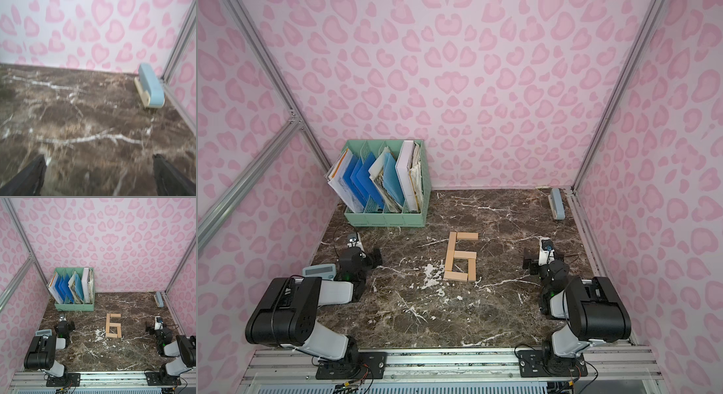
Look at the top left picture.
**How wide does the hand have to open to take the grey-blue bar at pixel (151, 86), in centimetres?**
6.9 cm

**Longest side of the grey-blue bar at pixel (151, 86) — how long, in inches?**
5.6 in

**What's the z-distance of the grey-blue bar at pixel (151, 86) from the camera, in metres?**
0.282 m

